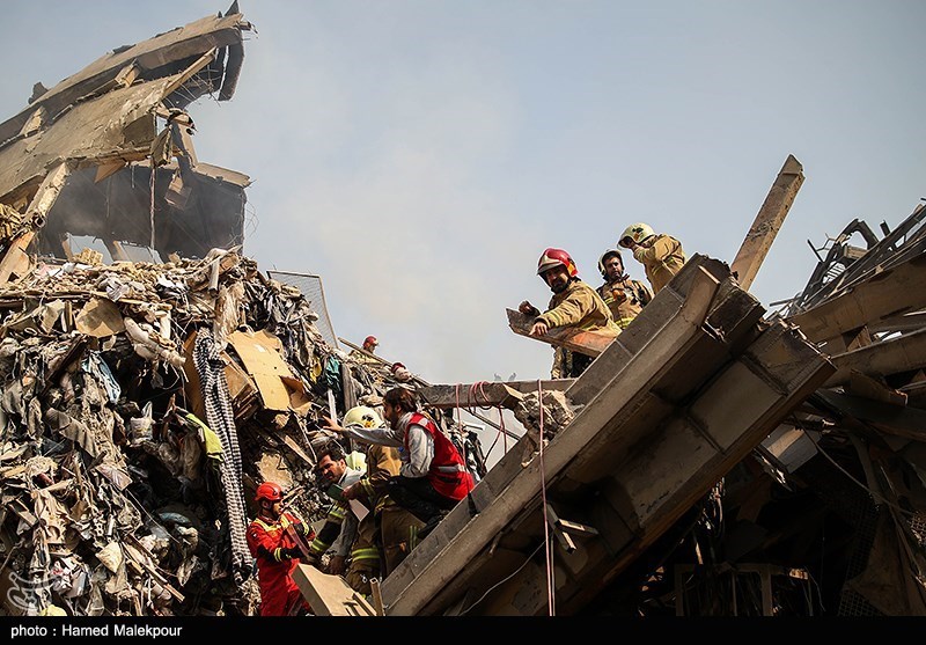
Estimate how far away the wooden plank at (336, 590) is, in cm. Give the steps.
Opposite edges: (293, 579), (376, 613)
Actual size: about 42.0 cm
Size in pixels = sqrt((376 - 293)^2 + (613 - 579)^2) = 90 px
Focal length: about 820 px
Depth = focal length * actual size / size in pixels = 820 * 42.0 / 90 = 382.7 cm
